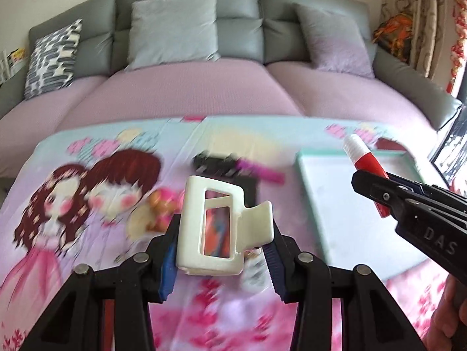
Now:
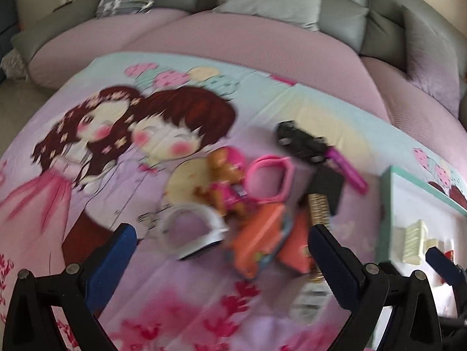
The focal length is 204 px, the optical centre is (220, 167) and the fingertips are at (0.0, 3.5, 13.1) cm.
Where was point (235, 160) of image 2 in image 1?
[167, 196]
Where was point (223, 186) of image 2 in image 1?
[164, 218]
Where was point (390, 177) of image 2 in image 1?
[299, 162]
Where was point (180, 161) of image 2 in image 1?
[131, 210]
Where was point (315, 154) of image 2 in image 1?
[228, 170]
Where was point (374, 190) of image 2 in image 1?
[291, 176]
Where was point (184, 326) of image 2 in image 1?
[175, 328]
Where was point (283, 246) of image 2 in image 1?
[223, 244]
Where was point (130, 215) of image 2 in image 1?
[108, 261]
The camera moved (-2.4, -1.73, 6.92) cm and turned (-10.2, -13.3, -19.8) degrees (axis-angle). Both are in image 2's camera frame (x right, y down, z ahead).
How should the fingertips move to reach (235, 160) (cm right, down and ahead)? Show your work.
Match in image 1: (167, 196)
Lens distortion: too large to triangulate
Estimated depth ≈ 19.8 cm
Right of the camera = (x - centre x) · depth / focal length = (235 - 220) · 19.8 / 204 = 1.5 cm
Down from the camera = (y - centre y) · depth / focal length = (160 - 167) · 19.8 / 204 = -0.7 cm
Offset = (right, down, depth) - fingertips = (1.5, -0.7, 19.8) - (0.0, 3.5, 13.1) = (1.5, -4.2, 6.7) cm
If I closed now, would that point be between the fingertips? no
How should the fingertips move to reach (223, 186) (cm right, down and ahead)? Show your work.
Match in image 1: (164, 218)
Lens distortion: too large to triangulate
Estimated depth ≈ 19.2 cm
Right of the camera = (x - centre x) · depth / focal length = (223 - 220) · 19.2 / 204 = 0.3 cm
Down from the camera = (y - centre y) · depth / focal length = (186 - 167) · 19.2 / 204 = 1.8 cm
Offset = (right, down, depth) - fingertips = (0.3, 1.8, 19.2) - (0.0, 3.5, 13.1) = (0.3, -1.7, 6.1) cm
If I closed now, would that point be between the fingertips? no
